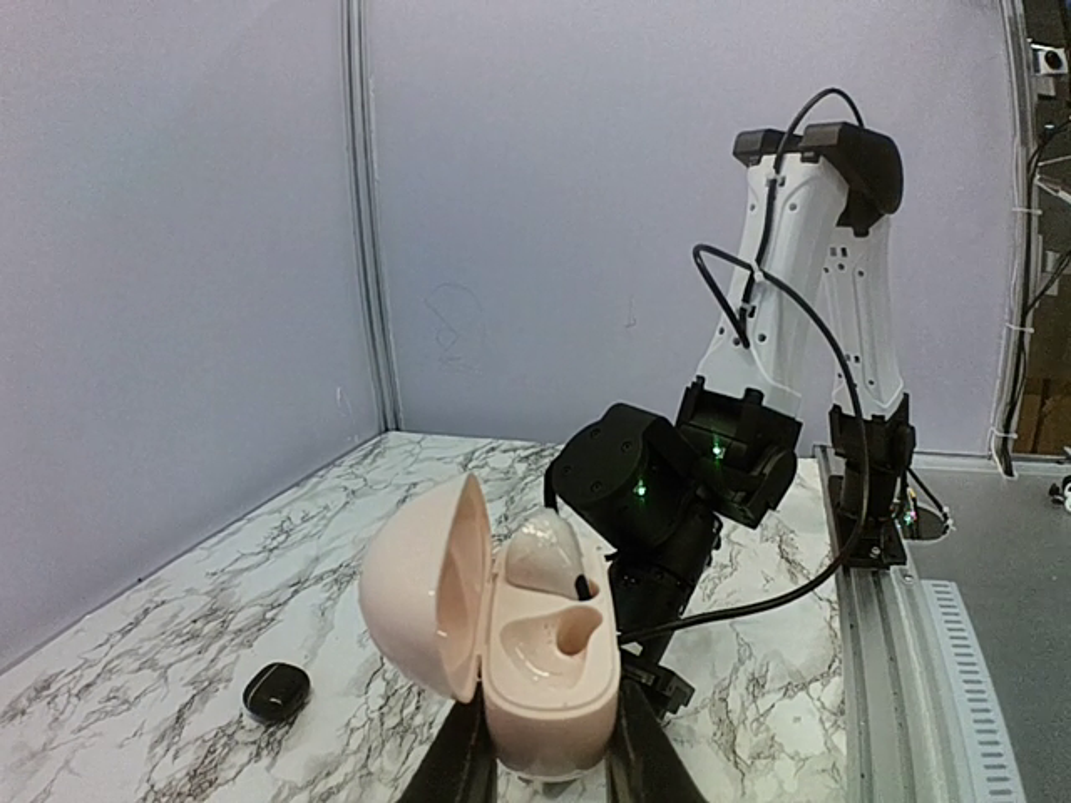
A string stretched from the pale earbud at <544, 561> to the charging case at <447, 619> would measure 2 cm.
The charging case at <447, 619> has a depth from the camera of 8 cm.
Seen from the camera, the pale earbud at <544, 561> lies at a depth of 9 cm.
